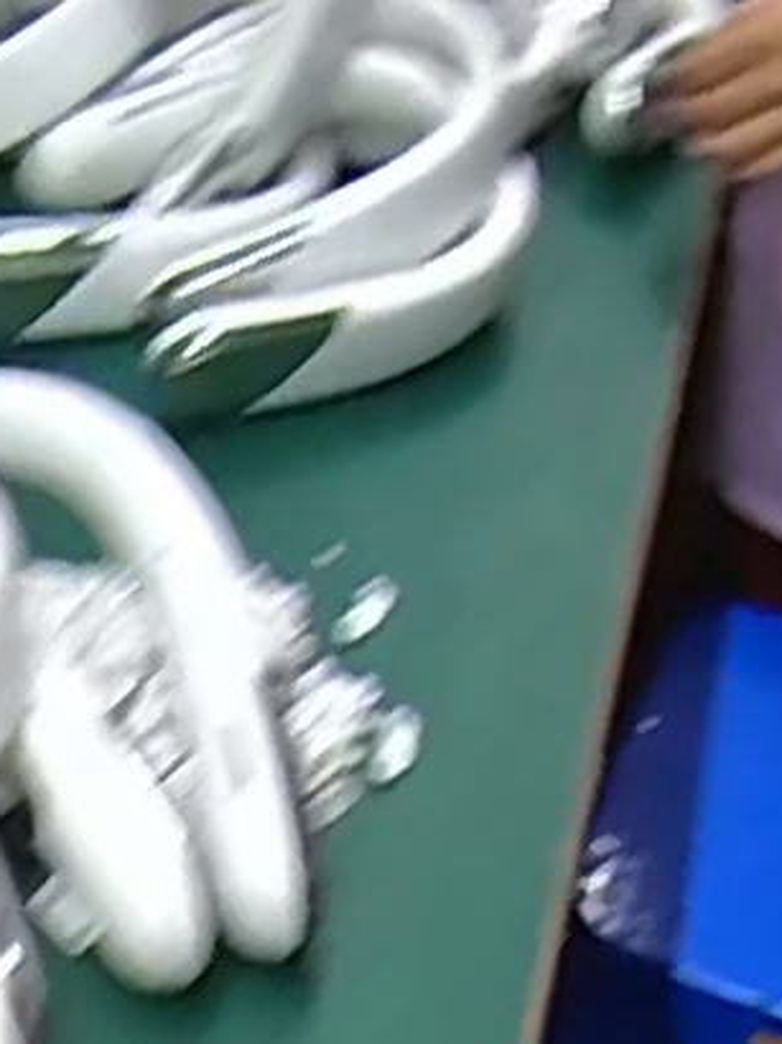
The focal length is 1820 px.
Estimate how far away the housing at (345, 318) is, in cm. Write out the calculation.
Opposite edges: (144, 366), (539, 180)
True span ≈ 19.4 cm
Span in the image = √((539 - 144)² + (366 - 180)²) = 437 px
Distance from the camera = focal length · true span / span in the image = 1820 · 19.4 / 437 = 80.8 cm
